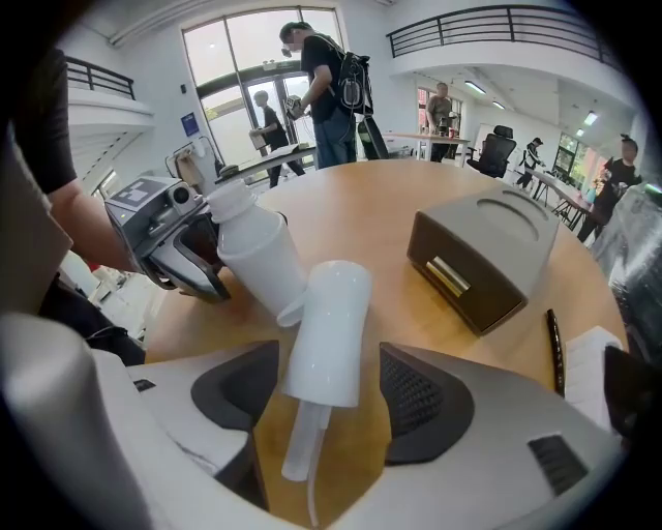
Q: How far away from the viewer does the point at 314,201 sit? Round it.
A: 15 inches
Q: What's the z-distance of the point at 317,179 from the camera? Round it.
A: 21 inches
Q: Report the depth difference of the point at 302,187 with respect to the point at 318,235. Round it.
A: 8 inches
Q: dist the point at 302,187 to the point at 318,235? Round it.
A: 12 inches
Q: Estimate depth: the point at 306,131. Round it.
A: 154 inches
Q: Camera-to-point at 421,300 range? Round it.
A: 6 inches
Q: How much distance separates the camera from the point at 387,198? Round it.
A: 14 inches
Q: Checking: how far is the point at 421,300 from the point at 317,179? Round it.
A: 21 inches
